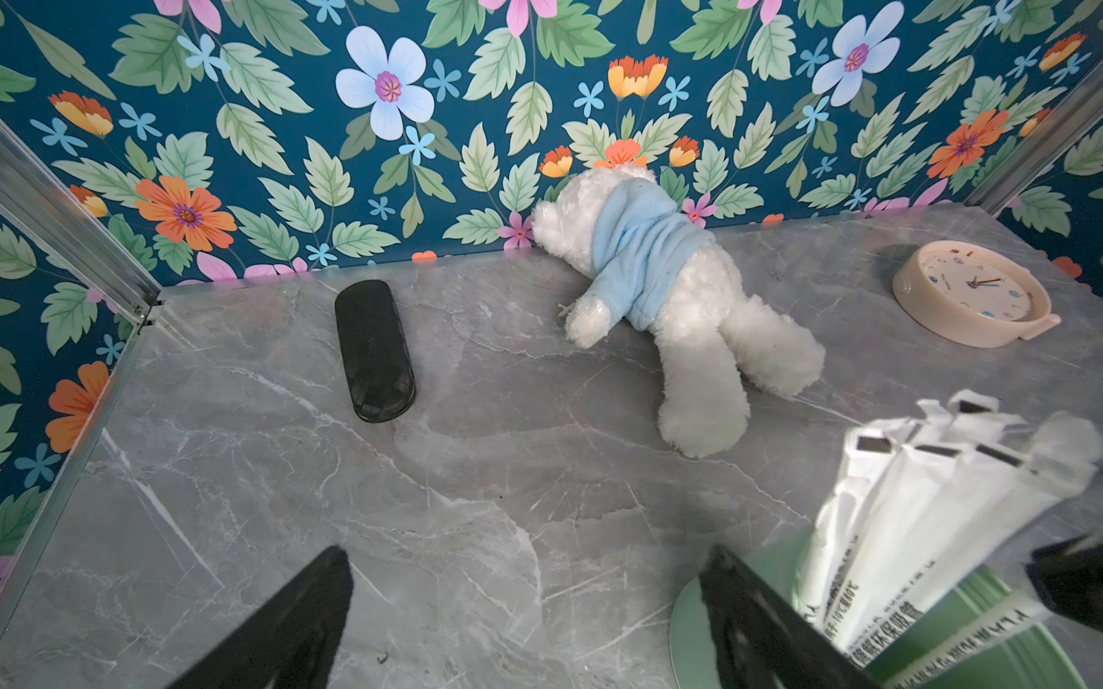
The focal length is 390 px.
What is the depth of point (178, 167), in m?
0.386
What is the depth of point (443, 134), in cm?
40.2
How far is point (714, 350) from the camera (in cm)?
33.9
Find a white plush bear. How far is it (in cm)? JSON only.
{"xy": [714, 326], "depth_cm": 34.7}
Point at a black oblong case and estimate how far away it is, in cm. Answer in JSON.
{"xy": [369, 326], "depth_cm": 39.1}
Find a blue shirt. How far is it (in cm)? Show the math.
Position in the image: (645, 237)
Edge pixels: (600, 298), (674, 202)
Span in the image = √((674 - 600)² + (298 - 202)²) = 121 px
Real span ≈ 11.2 cm
Depth = focal length × real span / span in the image = 390 × 11.2 / 121 = 36.1 cm
